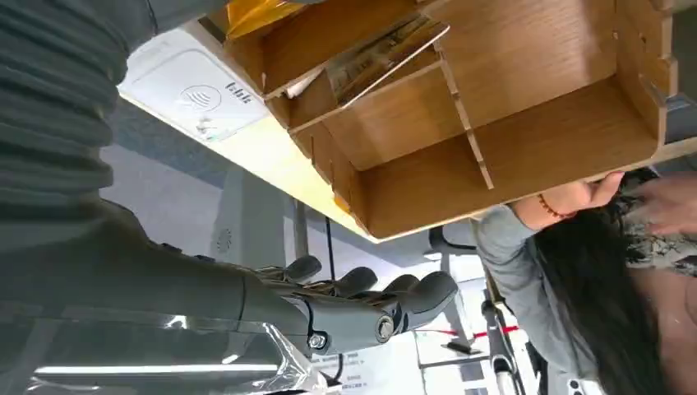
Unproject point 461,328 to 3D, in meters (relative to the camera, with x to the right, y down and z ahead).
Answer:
(1.016, 1.163, 3.201)

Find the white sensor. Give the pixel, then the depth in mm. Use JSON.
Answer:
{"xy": [197, 98], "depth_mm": 264}

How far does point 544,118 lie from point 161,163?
5.487 ft

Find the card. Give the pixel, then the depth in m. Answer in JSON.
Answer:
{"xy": [386, 51], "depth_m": 0.162}

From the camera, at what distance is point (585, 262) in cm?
59.3

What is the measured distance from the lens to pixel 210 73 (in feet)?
0.805

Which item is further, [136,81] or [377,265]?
[377,265]

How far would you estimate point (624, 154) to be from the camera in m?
0.218

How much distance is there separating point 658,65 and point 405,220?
17.0 cm

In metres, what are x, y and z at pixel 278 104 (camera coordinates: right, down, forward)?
(-0.042, -0.057, 0.211)

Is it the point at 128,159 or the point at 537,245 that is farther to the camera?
the point at 128,159

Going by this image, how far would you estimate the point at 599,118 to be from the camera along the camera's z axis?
0.761 feet

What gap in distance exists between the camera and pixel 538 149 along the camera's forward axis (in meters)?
0.243

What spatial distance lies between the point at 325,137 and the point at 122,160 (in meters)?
1.619

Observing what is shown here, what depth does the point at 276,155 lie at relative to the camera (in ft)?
1.292

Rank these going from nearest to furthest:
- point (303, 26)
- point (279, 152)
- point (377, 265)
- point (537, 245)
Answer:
point (303, 26)
point (279, 152)
point (537, 245)
point (377, 265)

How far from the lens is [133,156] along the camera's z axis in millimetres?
1531

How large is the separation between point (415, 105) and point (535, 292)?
1.702 feet

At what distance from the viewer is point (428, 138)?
0.275 m
